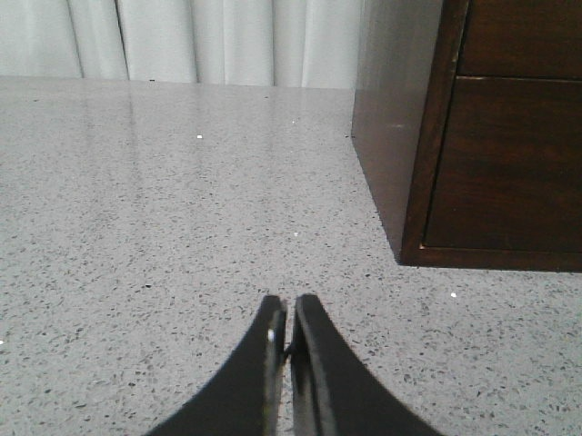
Measured in 3D, the distance from the spot at pixel (408, 316) to the spot at pixel (248, 359) is 17.3 cm.
From where the picture was taken, the spot at pixel (274, 292) is about 25.0 cm away.
The camera sees the spot at pixel (134, 84) at a depth of 68.8 cm.
Between the spot at pixel (432, 103) and the spot at pixel (341, 352), the one that lies farther from the camera is the spot at pixel (432, 103).
Comparing the spot at pixel (248, 359) and the spot at pixel (241, 28), the smaller distance from the camera belongs to the spot at pixel (248, 359).
The spot at pixel (408, 316) appears at a camera distance of 23.5 cm.
The spot at pixel (274, 292) and the spot at pixel (341, 352) are 16.8 cm apart.
The vector from the spot at pixel (432, 103) to the spot at pixel (241, 28) has a length of 51.2 cm.
